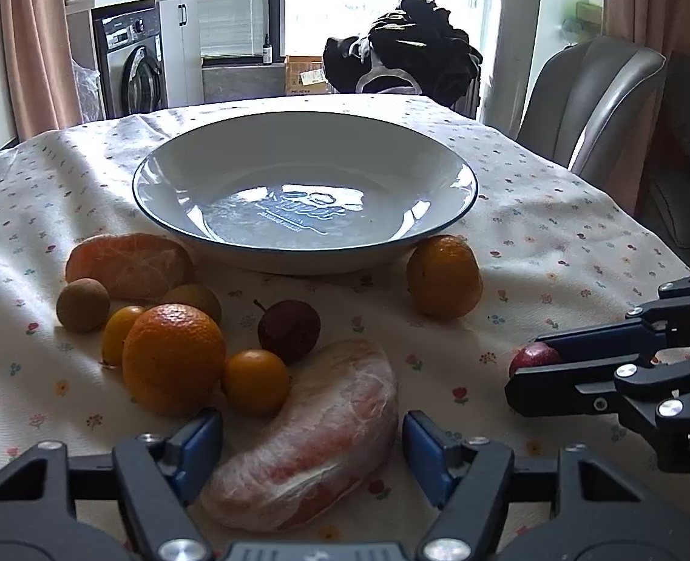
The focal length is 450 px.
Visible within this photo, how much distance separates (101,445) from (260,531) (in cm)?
7.1

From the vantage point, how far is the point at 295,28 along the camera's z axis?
2.492 m

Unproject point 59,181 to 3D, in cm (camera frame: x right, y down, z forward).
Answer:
(-24.1, -8.9, 32.4)

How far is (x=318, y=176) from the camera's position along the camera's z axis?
1.046 feet

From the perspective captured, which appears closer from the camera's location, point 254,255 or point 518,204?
point 254,255

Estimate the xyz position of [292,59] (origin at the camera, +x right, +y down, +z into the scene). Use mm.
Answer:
(-282, -1268, 2358)

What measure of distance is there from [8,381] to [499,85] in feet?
4.488

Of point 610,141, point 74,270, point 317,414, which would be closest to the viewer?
point 317,414

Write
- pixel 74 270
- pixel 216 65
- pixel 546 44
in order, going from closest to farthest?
pixel 74 270 < pixel 546 44 < pixel 216 65

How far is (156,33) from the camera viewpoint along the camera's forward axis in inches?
67.93

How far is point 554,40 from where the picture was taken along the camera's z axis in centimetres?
111.9

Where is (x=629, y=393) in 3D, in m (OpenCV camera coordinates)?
(0.086, 0.032, 0.113)

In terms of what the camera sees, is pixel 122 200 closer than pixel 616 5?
Yes

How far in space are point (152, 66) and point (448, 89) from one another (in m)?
1.350

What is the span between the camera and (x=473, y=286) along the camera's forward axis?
7.96 inches

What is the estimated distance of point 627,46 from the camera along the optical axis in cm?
86.2

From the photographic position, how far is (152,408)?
147 millimetres

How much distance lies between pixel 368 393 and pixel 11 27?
1.250 meters

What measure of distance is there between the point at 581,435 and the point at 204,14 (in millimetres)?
2976

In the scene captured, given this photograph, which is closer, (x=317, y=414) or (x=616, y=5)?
(x=317, y=414)

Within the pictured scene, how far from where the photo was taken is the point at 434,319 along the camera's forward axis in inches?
8.28

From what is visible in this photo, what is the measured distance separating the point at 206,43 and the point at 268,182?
2739mm

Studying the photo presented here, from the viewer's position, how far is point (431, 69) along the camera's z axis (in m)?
1.108
